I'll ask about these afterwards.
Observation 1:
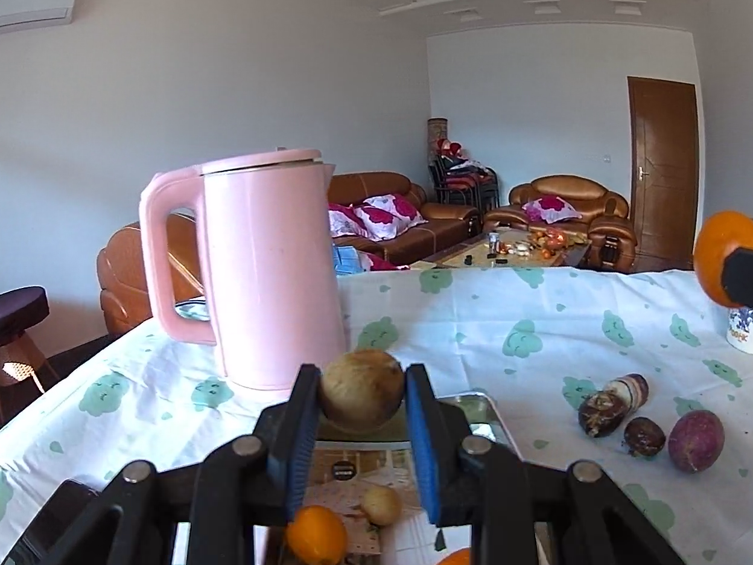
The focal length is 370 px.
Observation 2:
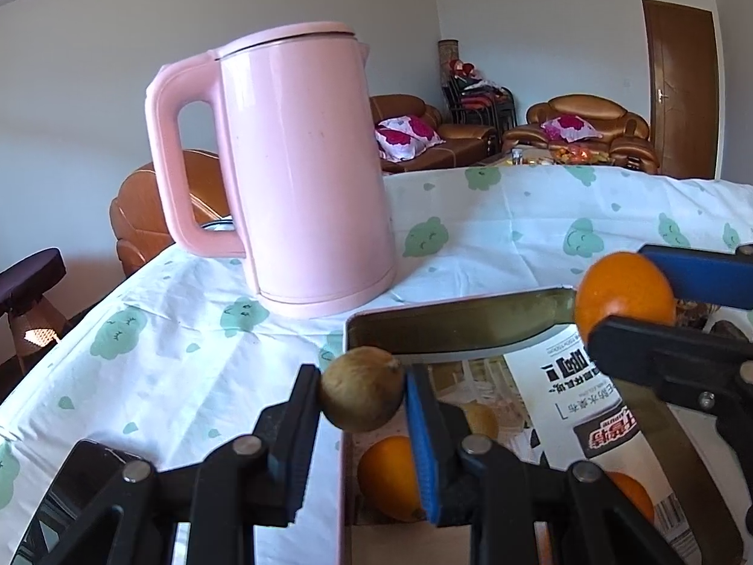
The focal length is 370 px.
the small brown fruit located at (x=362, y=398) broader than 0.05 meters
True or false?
false
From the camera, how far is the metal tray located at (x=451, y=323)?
roughly 0.222 meters
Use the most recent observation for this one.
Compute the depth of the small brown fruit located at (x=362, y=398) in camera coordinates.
roughly 0.102 meters
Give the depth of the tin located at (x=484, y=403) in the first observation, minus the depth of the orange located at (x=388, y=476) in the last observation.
0.117 meters
